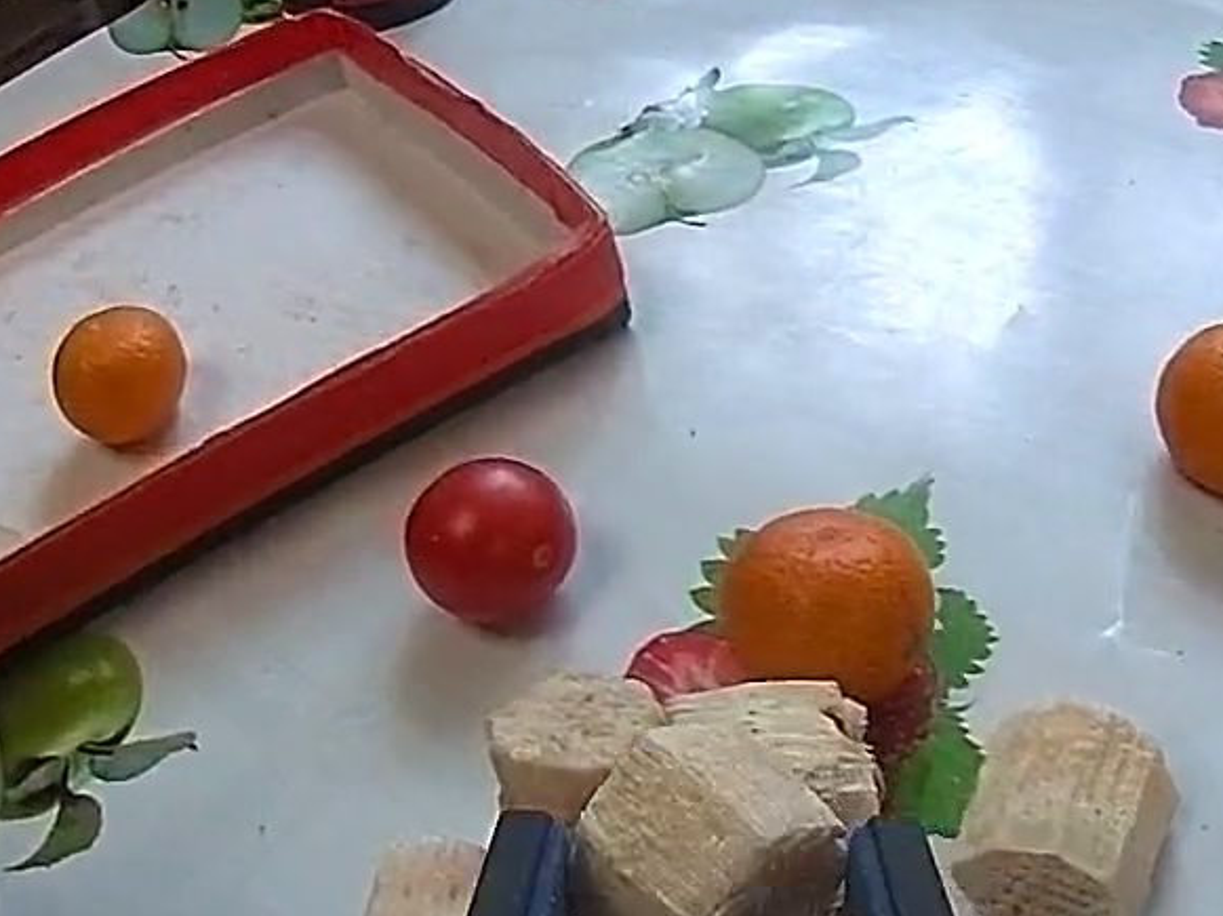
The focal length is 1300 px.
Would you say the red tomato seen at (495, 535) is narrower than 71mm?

Yes.

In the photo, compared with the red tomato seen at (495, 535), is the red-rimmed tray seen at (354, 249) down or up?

Up.

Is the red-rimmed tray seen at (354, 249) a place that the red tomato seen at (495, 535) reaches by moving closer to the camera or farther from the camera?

Farther.

